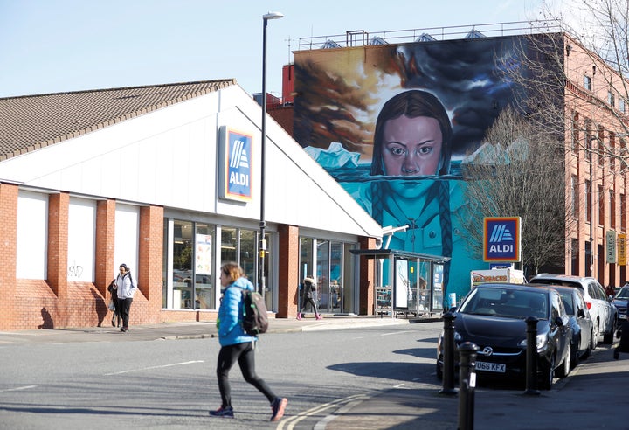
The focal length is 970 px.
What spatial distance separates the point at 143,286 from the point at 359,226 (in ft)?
52.2

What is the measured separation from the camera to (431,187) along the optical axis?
58250 millimetres

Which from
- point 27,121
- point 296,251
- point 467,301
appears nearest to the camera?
point 467,301

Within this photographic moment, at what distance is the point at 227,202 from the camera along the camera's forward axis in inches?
1377

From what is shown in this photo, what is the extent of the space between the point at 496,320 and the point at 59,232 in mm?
15689

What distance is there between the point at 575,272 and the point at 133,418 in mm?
51323

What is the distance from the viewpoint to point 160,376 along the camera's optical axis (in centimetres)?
1488

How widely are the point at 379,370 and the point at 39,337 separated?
9.88 metres

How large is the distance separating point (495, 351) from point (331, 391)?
2.72m

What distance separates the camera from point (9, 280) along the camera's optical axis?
2572 centimetres

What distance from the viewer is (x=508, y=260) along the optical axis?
3797 centimetres

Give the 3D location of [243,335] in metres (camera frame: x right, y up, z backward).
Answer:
(-0.78, -1.32, -10.70)

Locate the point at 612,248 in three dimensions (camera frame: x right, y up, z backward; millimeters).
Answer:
(19068, -2150, -62312)

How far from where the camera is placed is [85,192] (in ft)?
93.2

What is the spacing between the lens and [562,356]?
16.7m

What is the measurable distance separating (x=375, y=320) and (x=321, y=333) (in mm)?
9328

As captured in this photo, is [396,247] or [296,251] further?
[396,247]

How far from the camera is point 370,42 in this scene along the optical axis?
61781 mm

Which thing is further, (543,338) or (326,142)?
(326,142)

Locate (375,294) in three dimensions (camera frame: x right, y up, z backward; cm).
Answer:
(277, -365, -4447)

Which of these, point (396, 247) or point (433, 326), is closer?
point (433, 326)

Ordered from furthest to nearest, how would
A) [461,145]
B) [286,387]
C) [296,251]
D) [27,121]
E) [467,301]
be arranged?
[461,145] > [296,251] > [27,121] > [467,301] > [286,387]

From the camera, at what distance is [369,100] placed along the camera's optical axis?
60.1 metres
